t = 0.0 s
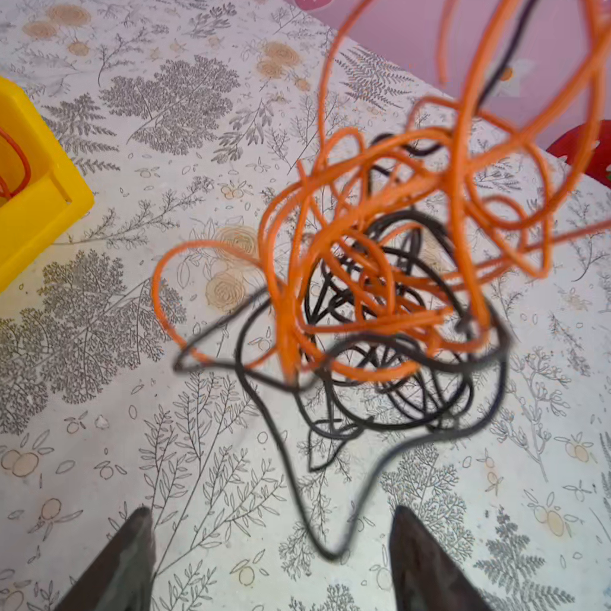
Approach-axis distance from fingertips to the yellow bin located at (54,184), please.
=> 174 mm.
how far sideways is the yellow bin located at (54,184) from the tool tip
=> Left: 125 mm.
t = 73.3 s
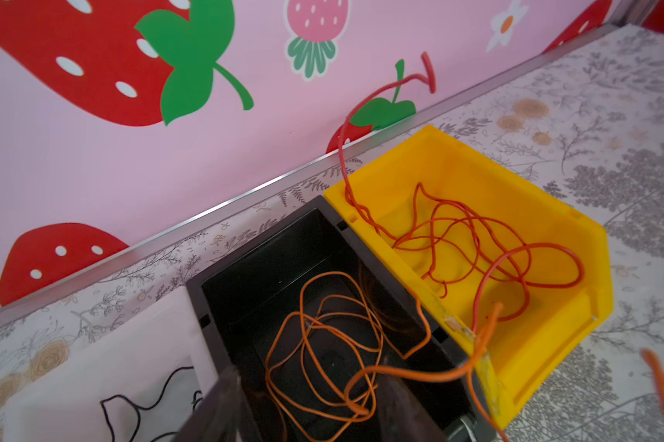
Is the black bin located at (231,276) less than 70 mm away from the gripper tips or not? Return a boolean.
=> False
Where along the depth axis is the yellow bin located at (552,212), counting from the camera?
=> 176 mm.
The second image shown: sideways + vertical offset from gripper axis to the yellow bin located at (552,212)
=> Right: 166 mm, up: 19 mm.
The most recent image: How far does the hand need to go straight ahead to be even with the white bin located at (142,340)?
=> 72 mm.
